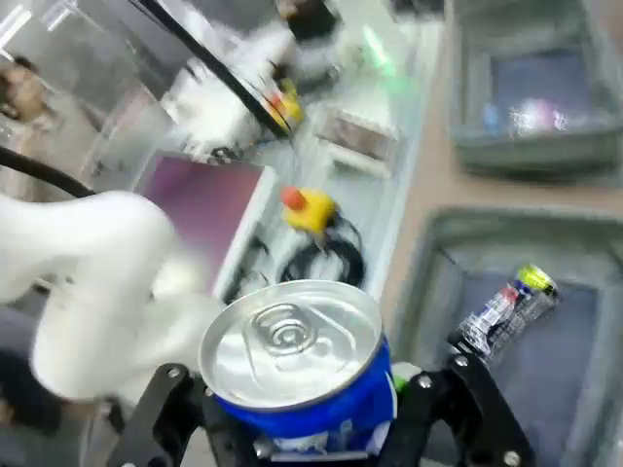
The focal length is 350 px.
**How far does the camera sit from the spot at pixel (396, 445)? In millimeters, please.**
77 mm from the camera.

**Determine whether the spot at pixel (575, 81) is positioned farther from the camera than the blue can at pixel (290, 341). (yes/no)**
yes

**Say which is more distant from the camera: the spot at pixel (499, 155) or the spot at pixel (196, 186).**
The spot at pixel (196, 186) sits farther back.

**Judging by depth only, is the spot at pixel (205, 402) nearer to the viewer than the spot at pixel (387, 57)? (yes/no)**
yes

